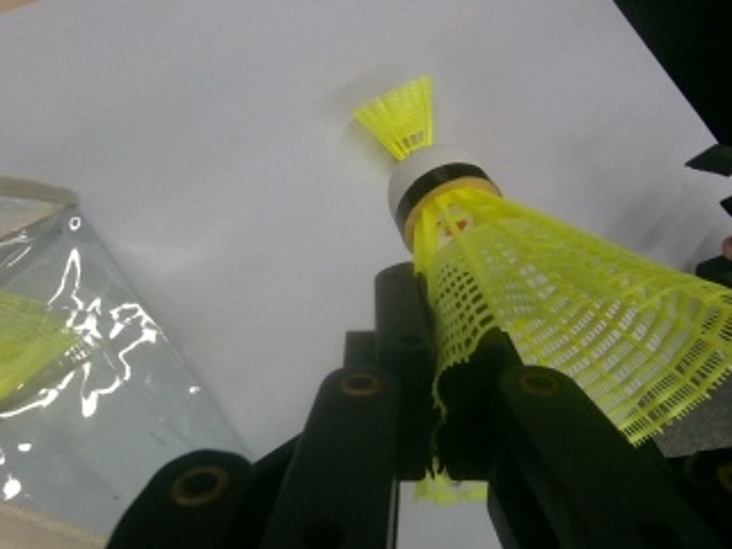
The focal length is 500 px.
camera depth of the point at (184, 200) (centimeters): 33
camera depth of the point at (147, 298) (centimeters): 31
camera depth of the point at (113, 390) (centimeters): 29
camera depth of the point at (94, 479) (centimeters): 28
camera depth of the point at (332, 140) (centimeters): 38
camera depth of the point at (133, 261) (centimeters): 31
